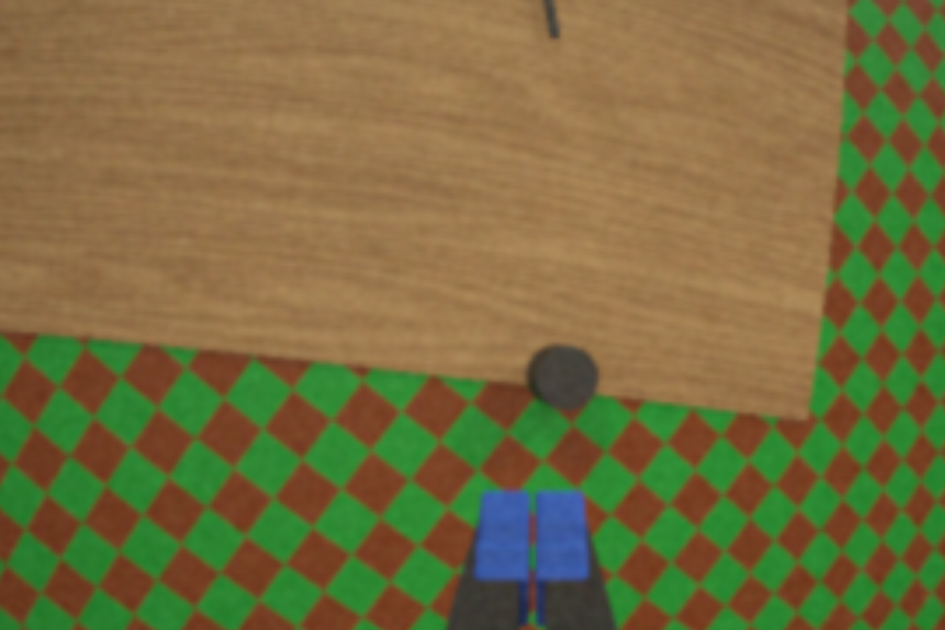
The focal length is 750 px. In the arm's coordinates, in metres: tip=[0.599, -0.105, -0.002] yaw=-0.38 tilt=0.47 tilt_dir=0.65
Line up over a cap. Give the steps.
Cap: pixel (561, 376)
Going straight down, the gripper lands at: (461, 443)
Offset right in the image ≈ 0.028 m
Offset up in the image ≈ 0.021 m
Image right, in the arm's axes = (cos(yaw), sin(yaw)) = (cos(-0.38), sin(-0.38)) = (0.929, -0.371)
Image up, in the arm's axes = (-sin(yaw), cos(yaw)) = (0.371, 0.929)
Move = offset right · image right + offset up · image up = 0.028 · (0.929, -0.371) + 0.021 · (0.371, 0.929) = (0.034, 0.009) m
Target = tip + move = (0.599, -0.105) + (0.034, 0.009) = (0.633, -0.096) m
Length of the move = √(0.034² + 0.009²) = 0.035 m
Already lined up (within 0.02 m)? 0.035 ≥ 0.02, so no
